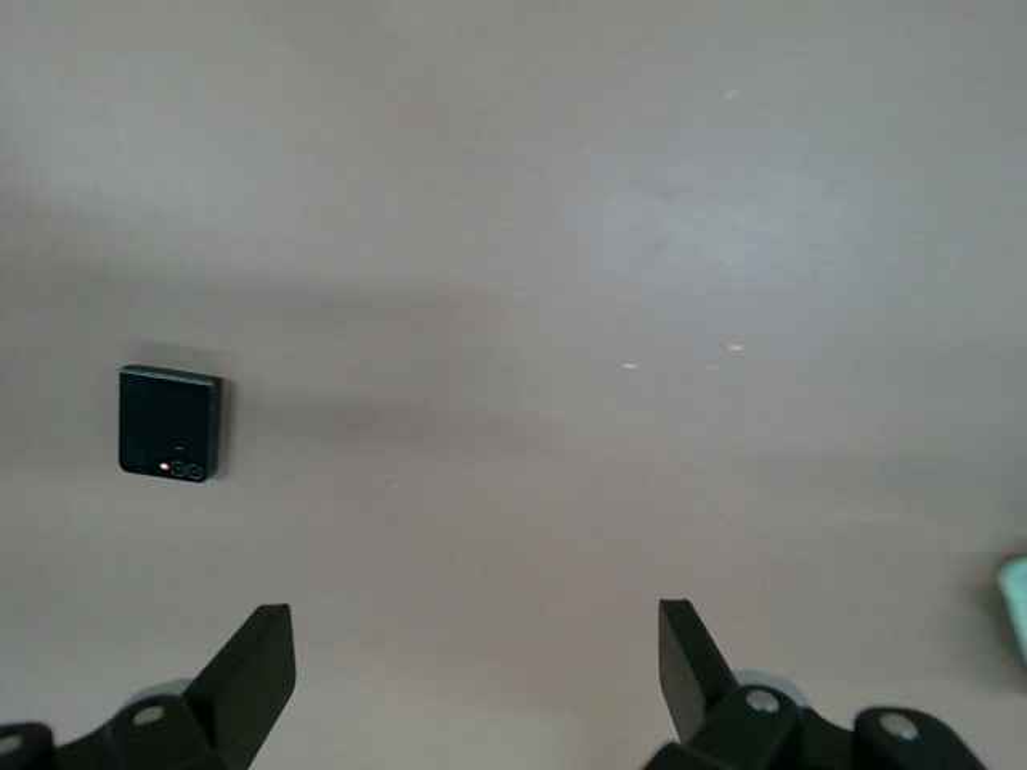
**Question:** Does the phone fit in 30 mm of space side to side? Return a boolean.
**Answer:** false

**Question:** Could you estimate how far the phone is from the camera? No need to be exact.
**Answer:** about 465 mm

